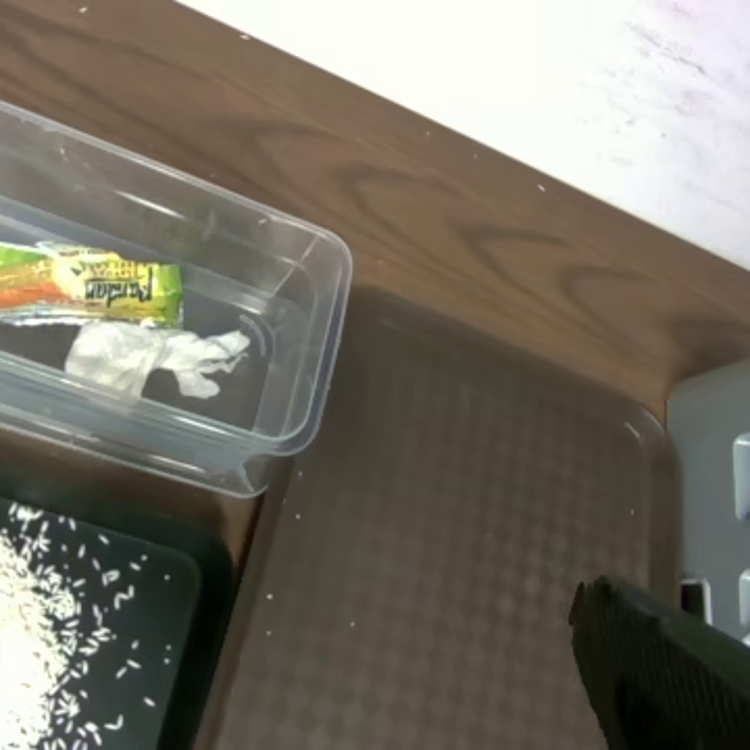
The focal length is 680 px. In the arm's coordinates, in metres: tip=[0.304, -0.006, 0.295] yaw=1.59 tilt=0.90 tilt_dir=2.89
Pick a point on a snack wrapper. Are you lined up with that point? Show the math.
Snack wrapper: pixel (55, 286)
Spot straight below the gripper: (97, 647)
Offset right in the image ~ -0.047 m
Offset up in the image ~ 0.203 m
Image right, in the arm's axes = (cos(yaw), sin(yaw)) = (cos(1.59), sin(1.59)) = (-0.019, 1.000)
Image up, in the arm's axes = (-sin(yaw), cos(yaw)) = (-1.000, -0.019)
Move = offset right * image right + offset up * image up = -0.047 * (-0.019, 1.000) + 0.203 * (-1.000, -0.019) = (-0.202, -0.051) m
Target = tip + move = (0.304, -0.006) + (-0.202, -0.051) = (0.102, -0.057) m
Distance to move = sqrt((-0.202)**2 + (-0.051)**2) = 0.208 m
Lined up (within 0.02 m)? 0.208 >= 0.02, so no
